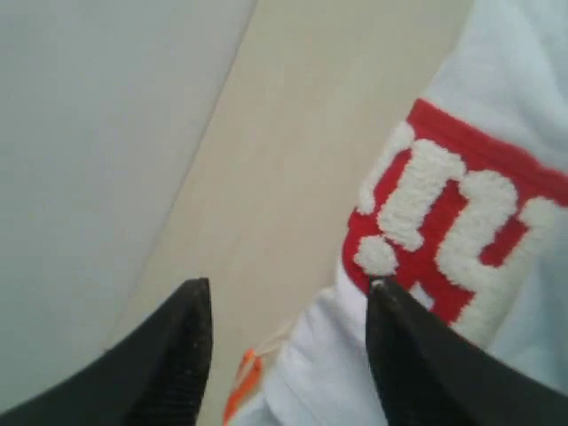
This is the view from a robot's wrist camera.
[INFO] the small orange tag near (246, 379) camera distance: 32.6 centimetres
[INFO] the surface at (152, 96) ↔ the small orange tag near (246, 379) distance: 23.0 centimetres
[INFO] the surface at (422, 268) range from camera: 18.6 centimetres
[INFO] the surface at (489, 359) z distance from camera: 7.6 centimetres
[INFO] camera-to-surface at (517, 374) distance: 7.1 centimetres
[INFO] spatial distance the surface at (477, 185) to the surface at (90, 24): 26.2 centimetres
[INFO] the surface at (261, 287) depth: 32.2 centimetres
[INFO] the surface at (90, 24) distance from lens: 29.3 centimetres
